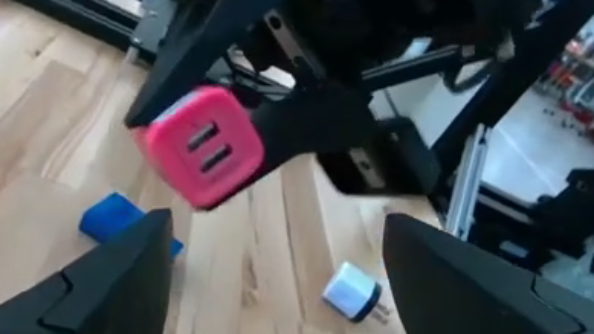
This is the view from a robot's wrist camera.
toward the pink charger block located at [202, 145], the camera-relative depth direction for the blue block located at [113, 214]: closer
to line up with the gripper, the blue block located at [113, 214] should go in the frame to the right.
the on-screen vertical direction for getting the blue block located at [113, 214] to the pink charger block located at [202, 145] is up
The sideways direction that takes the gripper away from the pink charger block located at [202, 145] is right.
